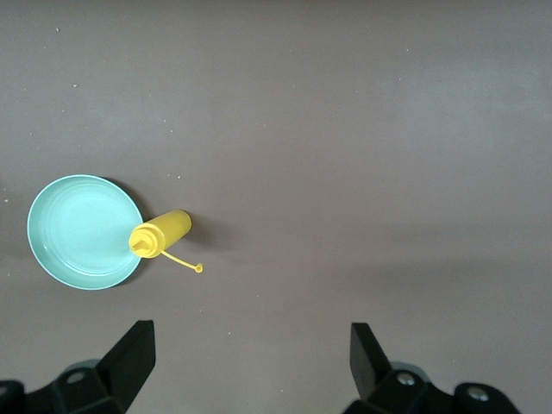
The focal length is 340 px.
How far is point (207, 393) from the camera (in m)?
0.626
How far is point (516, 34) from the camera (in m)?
0.526
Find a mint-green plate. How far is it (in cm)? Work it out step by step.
Location: (83, 219)
Endpoints: (80, 288), (87, 175)
Apparent span = √((87 − 80)² + (288 − 175)²) = 113 px
Physical span ≈ 19.6 cm
Distance = focal length × physical span ÷ apparent span = 340 × 19.6 ÷ 113 = 59.0 cm
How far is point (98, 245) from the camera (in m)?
0.579
